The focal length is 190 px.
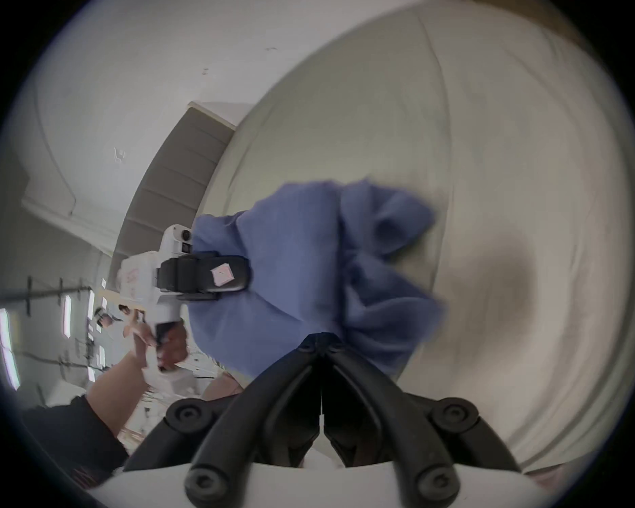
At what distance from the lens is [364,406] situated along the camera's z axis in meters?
0.053

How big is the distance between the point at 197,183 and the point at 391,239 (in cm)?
105.1

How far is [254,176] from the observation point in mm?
348

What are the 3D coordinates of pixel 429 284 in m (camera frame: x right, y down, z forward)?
(0.069, 0.019, 0.105)

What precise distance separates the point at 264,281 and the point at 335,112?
0.247 metres

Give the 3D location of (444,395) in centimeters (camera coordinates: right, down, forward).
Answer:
(7.3, 8.1, 7.4)

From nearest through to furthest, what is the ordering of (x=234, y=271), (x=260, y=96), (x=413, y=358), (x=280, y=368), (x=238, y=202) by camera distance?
(x=280, y=368) → (x=413, y=358) → (x=234, y=271) → (x=238, y=202) → (x=260, y=96)

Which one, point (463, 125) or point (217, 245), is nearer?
point (463, 125)

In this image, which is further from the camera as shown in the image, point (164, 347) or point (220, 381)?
point (220, 381)

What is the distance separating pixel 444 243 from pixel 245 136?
74.9cm

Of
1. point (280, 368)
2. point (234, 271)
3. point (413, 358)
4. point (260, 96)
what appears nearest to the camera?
point (280, 368)

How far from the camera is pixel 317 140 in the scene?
0.234 m

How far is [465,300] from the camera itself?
0.086 metres

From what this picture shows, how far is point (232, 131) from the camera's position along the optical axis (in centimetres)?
100.3

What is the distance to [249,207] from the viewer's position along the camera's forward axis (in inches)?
12.29

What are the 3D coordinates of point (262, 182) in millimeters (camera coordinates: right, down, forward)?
(-96, -125, 312)

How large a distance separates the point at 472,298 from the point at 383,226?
0.073 meters

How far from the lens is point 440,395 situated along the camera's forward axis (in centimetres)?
7.6

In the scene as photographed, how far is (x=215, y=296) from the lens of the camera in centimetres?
18.3

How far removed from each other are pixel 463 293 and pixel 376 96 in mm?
242

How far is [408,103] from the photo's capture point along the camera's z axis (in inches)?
5.75

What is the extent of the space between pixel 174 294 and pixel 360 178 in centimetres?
23.5

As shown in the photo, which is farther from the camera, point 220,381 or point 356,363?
point 220,381
